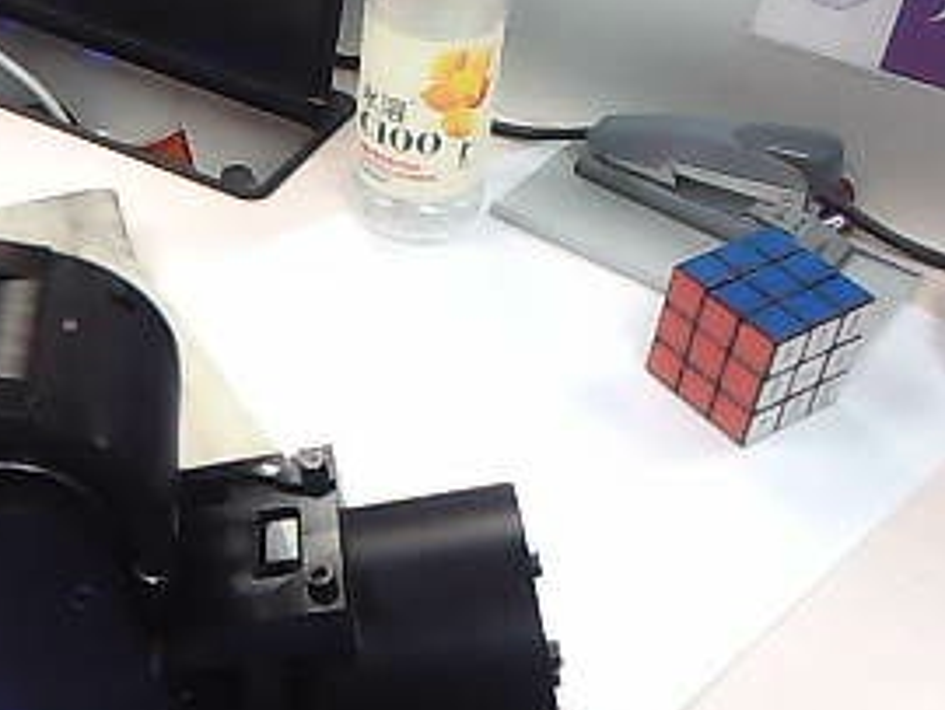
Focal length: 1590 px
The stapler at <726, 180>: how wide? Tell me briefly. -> Width-wise, the stapler at <726, 180> comes in at 2.1 inches.
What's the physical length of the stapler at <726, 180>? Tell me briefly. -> The overall length of the stapler at <726, 180> works out to 4.9 inches.
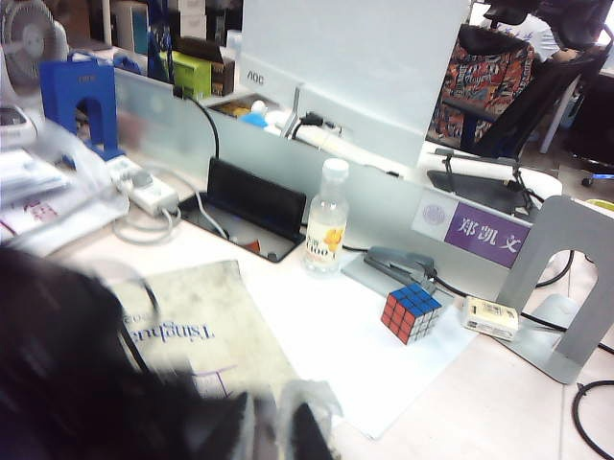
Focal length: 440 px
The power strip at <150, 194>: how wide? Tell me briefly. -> Width-wise, the power strip at <150, 194> comes in at 2.6 inches.
